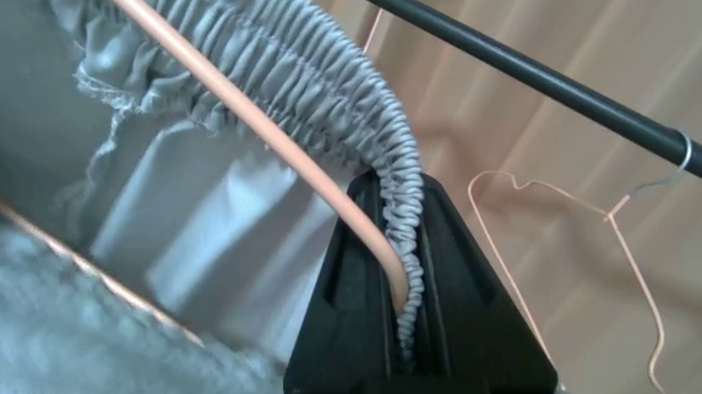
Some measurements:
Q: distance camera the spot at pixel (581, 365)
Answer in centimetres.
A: approximately 60 centimetres
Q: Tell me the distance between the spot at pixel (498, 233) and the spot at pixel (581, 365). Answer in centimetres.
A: approximately 26 centimetres
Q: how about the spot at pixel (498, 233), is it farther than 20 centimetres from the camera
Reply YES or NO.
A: YES
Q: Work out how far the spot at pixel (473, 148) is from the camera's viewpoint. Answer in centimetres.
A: approximately 56 centimetres
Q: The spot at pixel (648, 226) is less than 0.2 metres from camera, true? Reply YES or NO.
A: NO
